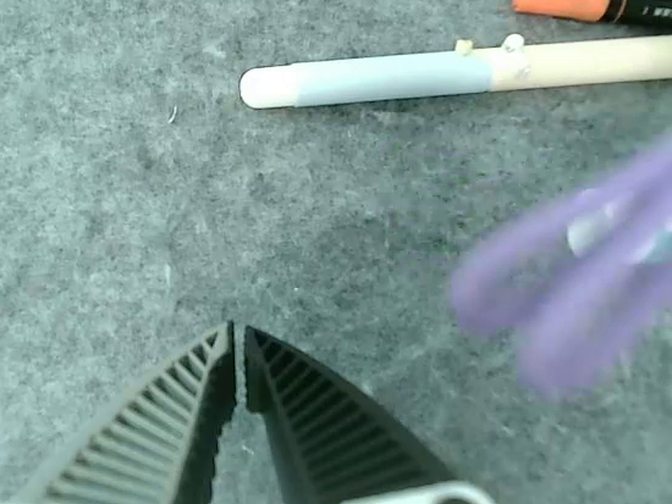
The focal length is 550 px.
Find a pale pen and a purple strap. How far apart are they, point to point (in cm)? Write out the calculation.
Pale pen: pixel (439, 72), depth ≈ 15.8 cm
Purple strap: pixel (585, 273), depth ≈ 15.3 cm
Gap across the image ≈ 7.0 cm
Depth gap = 15.8 - 15.3 = 0.5 cm
Total distance = √(gap across the image² + depth gap²) = √(7.0² + 0.5²) = 7.0 cm
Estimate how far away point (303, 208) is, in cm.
15.7
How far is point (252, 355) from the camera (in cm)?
11.8
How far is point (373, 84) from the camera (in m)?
0.159
